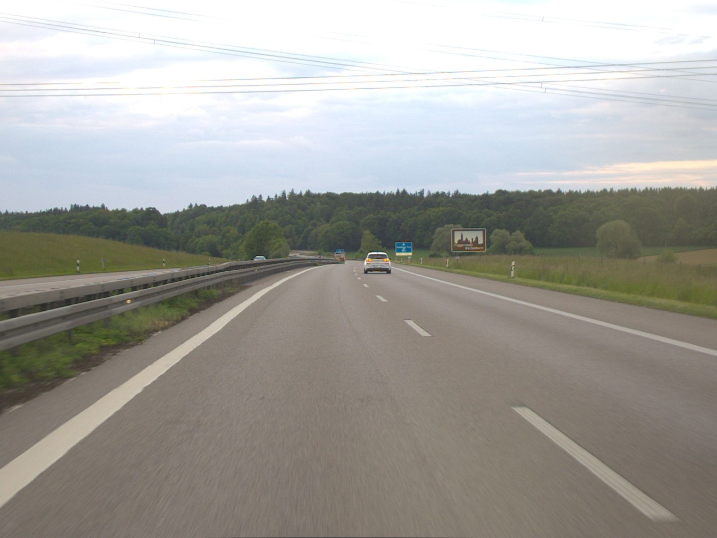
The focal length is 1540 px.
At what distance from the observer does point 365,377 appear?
17.6 meters

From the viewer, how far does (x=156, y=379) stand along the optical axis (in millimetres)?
17107

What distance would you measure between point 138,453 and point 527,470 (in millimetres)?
2808

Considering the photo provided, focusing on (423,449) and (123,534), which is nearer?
(123,534)

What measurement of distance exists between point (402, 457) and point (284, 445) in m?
1.06

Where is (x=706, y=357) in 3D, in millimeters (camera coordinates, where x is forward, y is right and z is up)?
(21444, 4845, -1226)

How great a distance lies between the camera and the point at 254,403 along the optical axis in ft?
48.5

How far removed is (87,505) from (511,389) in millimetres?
8081

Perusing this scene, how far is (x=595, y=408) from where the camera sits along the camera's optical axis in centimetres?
1458

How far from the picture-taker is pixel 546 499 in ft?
30.5

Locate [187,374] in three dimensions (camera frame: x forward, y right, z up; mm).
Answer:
(17978, -2005, -1231)

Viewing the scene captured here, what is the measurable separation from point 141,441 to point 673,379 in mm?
7995

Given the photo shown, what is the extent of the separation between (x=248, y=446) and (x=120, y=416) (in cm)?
230

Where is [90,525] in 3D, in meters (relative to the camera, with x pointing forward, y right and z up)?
(8.29, -1.45, -1.38)

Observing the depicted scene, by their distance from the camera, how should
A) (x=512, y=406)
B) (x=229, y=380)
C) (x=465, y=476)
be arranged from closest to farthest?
(x=465, y=476) → (x=512, y=406) → (x=229, y=380)

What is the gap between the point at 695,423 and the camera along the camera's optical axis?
1323cm

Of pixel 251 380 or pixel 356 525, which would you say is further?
pixel 251 380

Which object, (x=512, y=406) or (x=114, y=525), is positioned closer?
(x=114, y=525)

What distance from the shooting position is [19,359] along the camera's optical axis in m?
16.3

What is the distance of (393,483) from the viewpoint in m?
9.87

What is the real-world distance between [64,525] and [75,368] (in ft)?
31.8

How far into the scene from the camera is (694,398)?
15611mm

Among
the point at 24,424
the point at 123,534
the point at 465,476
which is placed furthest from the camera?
the point at 24,424
